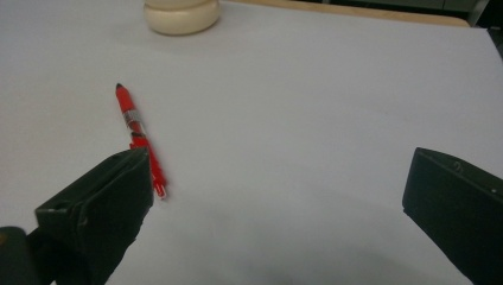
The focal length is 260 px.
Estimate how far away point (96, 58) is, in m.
0.300
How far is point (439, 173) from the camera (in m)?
0.074
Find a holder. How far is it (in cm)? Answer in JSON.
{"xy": [182, 13], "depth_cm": 31.3}
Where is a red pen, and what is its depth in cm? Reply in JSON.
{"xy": [139, 134], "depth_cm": 19.4}
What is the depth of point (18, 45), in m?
0.331
